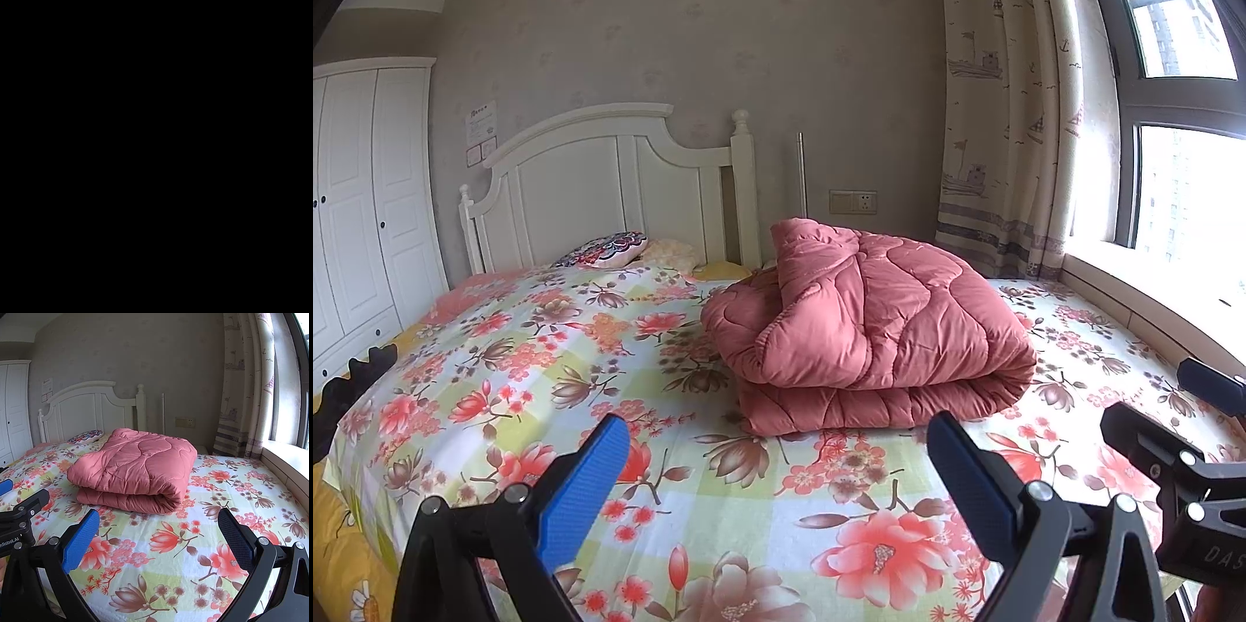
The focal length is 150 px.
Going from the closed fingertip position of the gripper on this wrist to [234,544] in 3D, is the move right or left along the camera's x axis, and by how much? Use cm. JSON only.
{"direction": "right", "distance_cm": 4.6}

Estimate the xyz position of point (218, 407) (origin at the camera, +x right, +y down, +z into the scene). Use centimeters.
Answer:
(56.3, -53.5, 113.1)

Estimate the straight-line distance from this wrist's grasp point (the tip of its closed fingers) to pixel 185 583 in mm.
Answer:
136

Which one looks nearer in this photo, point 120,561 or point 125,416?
point 120,561

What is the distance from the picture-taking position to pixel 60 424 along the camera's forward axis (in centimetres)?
150.4

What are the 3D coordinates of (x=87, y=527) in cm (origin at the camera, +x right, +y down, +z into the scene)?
(-4.7, 4.2, 8.9)

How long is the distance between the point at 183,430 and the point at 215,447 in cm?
38.8

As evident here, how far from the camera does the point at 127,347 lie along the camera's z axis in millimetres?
1058

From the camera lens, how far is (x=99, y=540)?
23.5 cm

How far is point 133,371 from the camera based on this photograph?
3.801ft

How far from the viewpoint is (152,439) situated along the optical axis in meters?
0.38

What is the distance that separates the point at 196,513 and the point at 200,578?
0.15 m

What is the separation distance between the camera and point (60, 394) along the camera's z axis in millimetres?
1339

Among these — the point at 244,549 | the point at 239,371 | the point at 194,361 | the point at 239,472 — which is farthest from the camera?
the point at 194,361

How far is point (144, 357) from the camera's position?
42.64 inches

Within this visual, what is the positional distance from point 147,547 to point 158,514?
0.09m

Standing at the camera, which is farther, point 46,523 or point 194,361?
point 194,361

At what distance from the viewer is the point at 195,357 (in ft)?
3.25

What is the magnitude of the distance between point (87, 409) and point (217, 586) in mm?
1655

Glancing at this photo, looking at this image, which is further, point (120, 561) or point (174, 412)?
point (174, 412)

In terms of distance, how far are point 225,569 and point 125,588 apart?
154 millimetres

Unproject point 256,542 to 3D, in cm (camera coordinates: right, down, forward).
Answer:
(5.8, 4.3, 6.1)

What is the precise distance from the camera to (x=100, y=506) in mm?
328

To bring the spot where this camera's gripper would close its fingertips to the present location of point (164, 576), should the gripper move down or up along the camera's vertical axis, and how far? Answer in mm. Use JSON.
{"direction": "down", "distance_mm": 121}

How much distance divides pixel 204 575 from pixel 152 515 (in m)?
0.17

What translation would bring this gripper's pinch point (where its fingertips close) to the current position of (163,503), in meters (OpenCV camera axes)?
(0.013, 0.031, 0.146)

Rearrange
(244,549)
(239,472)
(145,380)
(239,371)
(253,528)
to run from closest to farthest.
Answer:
(244,549), (253,528), (239,472), (239,371), (145,380)
